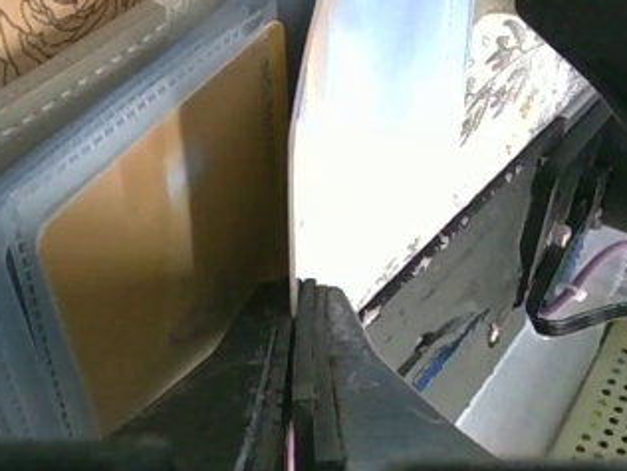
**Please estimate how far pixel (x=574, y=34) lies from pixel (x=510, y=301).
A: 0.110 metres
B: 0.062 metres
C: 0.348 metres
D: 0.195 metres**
D

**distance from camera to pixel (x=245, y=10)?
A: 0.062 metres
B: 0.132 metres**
B

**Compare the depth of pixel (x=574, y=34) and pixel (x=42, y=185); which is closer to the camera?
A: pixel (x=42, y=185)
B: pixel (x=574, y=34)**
A

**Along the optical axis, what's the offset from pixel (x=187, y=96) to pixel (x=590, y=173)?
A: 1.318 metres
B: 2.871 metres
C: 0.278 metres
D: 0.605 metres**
C

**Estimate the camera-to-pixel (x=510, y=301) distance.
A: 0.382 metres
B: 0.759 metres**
A

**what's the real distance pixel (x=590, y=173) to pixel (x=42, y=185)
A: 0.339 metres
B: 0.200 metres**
A

